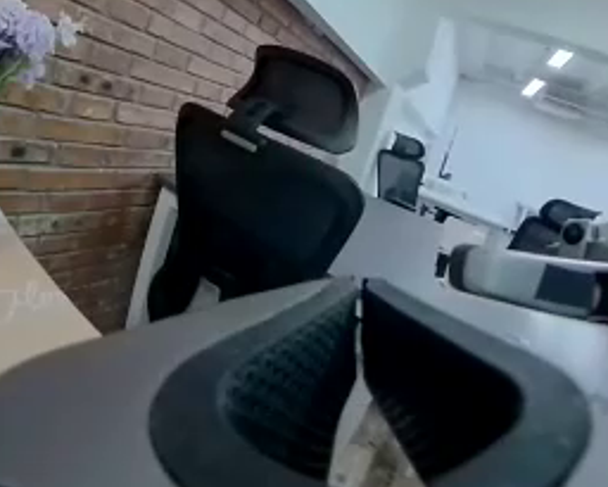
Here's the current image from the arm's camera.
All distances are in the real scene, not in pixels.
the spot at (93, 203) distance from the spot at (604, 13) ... 119 in
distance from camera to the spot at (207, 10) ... 34 in
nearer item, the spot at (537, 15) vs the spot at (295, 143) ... the spot at (295, 143)
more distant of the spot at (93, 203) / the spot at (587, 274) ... the spot at (93, 203)
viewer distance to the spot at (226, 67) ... 42 in
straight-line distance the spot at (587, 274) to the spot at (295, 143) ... 26 in
